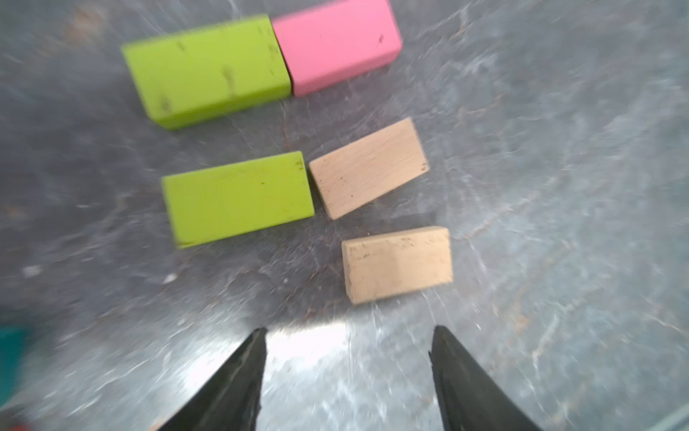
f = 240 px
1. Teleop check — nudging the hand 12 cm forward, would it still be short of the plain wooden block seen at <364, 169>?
Nope.
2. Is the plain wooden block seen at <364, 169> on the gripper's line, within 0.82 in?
Nope.
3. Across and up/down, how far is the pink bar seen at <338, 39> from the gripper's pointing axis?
Left by 0.4 cm, up by 10.4 cm.
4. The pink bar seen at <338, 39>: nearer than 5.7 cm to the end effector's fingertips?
Nope.
